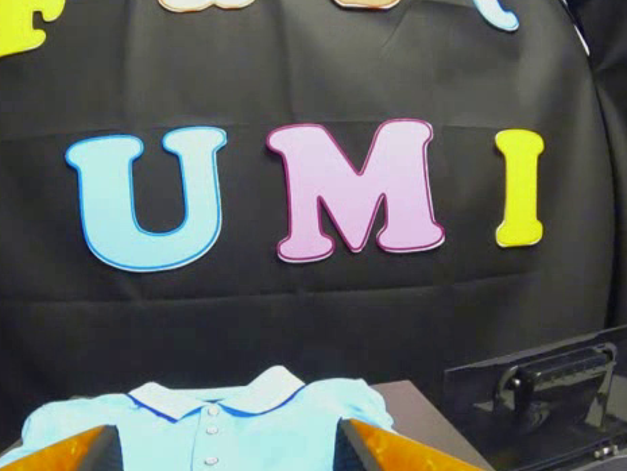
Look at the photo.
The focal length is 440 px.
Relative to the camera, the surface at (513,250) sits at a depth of 100 cm.
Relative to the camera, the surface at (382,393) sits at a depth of 42 cm.
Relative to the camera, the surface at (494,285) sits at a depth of 99 cm.
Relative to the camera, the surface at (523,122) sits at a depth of 100 cm.
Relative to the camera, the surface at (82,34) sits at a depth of 77 cm.
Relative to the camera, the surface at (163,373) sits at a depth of 83 cm.
